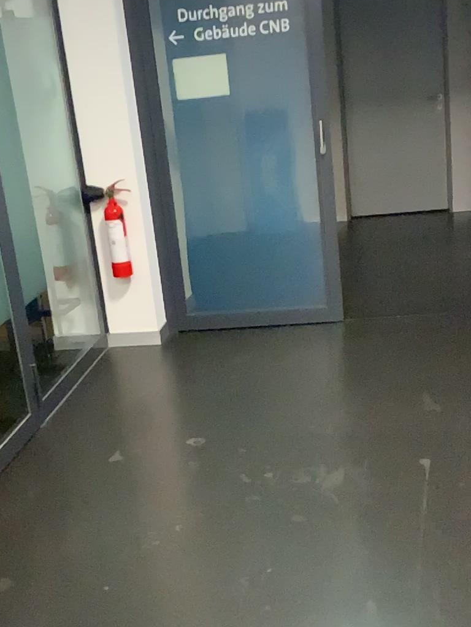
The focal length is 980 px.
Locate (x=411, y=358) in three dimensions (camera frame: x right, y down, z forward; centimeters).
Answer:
(87, 23, 478)

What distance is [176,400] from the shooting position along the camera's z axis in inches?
180

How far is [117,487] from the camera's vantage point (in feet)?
12.2

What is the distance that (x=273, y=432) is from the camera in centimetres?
408

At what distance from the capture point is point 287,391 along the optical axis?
4.54 meters

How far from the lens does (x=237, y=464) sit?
3.81 m

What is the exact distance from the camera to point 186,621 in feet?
9.13

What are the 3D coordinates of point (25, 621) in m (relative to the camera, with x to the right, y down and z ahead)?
(-0.62, 0.91, 2.87)

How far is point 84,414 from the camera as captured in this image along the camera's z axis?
177 inches

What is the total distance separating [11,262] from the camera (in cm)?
430

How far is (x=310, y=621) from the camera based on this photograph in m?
2.72
